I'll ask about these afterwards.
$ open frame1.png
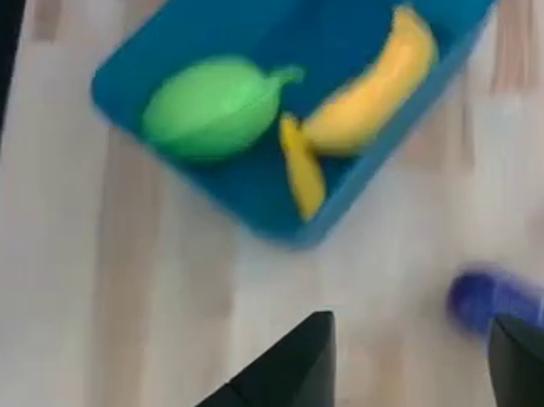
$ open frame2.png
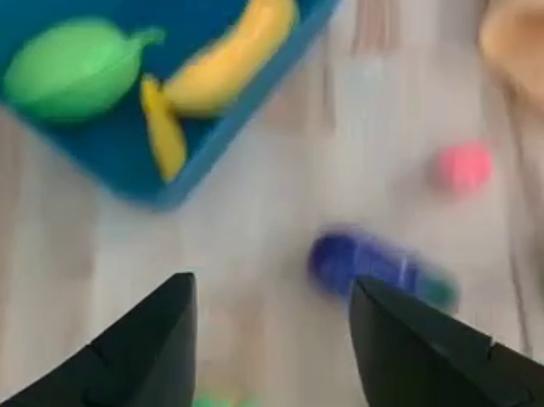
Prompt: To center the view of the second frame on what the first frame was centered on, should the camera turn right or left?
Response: left

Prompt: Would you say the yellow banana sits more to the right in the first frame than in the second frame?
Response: yes

